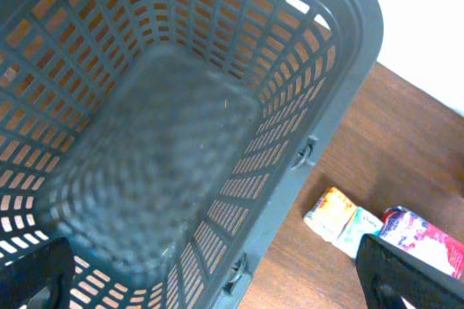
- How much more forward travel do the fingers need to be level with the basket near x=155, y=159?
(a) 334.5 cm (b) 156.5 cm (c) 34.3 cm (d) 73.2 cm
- (c)
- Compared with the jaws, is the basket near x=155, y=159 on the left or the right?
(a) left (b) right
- (a)
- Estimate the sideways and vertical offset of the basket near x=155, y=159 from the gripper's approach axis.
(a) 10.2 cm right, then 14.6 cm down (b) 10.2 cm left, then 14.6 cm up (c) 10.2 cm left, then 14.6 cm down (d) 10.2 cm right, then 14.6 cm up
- (c)
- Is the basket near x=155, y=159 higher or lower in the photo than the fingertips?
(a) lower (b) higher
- (b)
